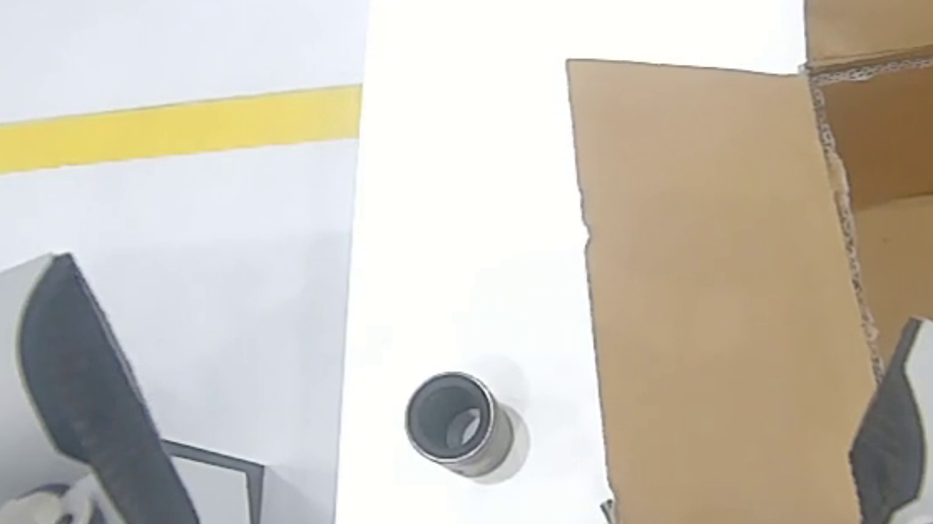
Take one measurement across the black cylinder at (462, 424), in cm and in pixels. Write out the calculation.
True size ≈ 4.7 cm
Opposite edges: (430, 457), (492, 396)
Size in pixels = √((492 - 430)² + (457 - 396)²) = 87 px
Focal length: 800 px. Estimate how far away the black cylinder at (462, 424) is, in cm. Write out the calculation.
Depth = focal length · true size / size in pixels = 800 · 4.7 / 87 = 43.2 cm
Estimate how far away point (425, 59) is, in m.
0.608
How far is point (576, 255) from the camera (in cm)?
54.2
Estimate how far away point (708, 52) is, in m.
0.580
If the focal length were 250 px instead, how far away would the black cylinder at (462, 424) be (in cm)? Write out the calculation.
Depth = focal length · true size / size in pixels = 250 · 4.7 / 87 = 13.5 cm
